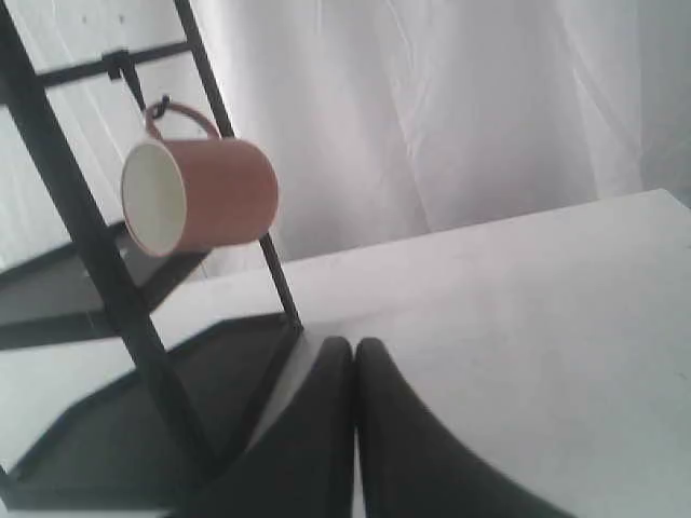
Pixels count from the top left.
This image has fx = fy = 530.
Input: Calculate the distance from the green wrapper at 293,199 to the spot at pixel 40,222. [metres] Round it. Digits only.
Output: Green wrapper not found
Input: How far into the scene is the spot at pixel 364,233, counting from the camera in metres? Round it. Digits only.
Output: 0.89
Input: Distance of the spot at pixel 131,414 from the lens in metres? Round it. Digits only.
Output: 0.53
Input: camera to the white table at 518,303 distance pls
[metres] Round it. Digits only.
Output: 0.56
Input: distance camera the mug
[metres] Round it. Digits only.
Output: 0.38
